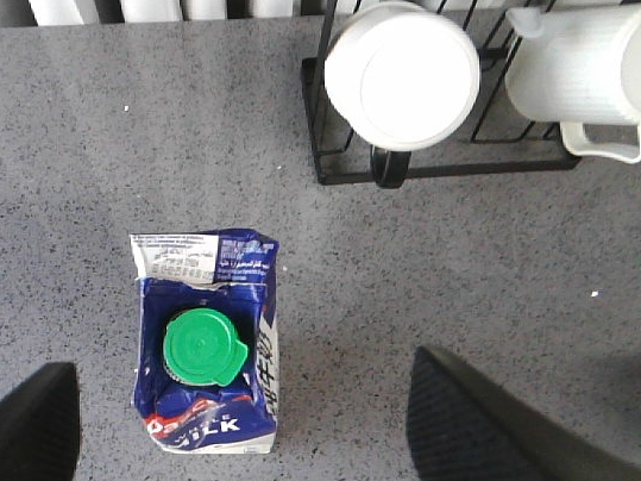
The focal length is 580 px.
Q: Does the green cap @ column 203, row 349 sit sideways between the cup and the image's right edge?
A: no
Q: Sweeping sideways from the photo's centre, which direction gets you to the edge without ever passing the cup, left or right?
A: left
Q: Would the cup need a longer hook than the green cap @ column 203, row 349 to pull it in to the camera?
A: yes
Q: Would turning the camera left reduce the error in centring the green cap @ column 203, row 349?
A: yes
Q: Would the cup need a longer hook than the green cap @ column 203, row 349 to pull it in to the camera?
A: yes
